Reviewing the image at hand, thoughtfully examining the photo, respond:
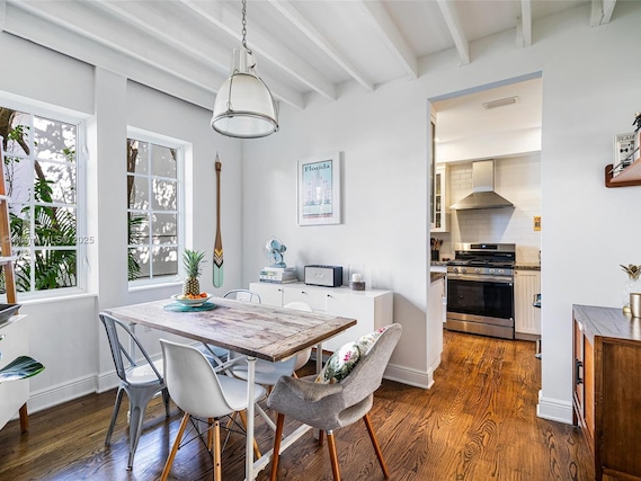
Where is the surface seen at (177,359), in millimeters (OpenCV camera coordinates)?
(-627, 522, 1466)

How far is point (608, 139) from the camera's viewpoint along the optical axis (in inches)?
88.6

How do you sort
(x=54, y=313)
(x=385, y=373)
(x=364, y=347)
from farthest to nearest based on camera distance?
1. (x=385, y=373)
2. (x=54, y=313)
3. (x=364, y=347)

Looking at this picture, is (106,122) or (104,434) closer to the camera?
(104,434)

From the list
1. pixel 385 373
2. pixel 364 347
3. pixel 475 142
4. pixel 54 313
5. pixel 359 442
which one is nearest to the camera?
pixel 364 347

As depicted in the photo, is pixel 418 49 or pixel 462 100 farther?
pixel 462 100

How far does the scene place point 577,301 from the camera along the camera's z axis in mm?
2329

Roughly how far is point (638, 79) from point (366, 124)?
1874mm

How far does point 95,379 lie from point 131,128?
85.2 inches

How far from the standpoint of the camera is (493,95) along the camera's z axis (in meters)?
3.53

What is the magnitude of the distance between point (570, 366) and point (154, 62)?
3815 mm

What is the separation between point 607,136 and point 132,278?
389cm

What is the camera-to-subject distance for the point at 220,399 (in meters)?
1.47

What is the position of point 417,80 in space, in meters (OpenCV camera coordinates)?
(0.84, -1.39, 2.98)

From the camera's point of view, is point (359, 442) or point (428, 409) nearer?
point (359, 442)

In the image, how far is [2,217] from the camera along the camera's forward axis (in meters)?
2.06

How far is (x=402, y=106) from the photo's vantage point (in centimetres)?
306

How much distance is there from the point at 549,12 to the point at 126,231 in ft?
11.9

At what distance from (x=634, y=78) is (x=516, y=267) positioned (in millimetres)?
2558

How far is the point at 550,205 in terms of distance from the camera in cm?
241

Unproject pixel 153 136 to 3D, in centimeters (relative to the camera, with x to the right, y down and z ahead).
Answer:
(-162, -101, 326)

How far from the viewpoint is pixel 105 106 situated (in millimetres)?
2738

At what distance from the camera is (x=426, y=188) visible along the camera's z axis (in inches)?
115
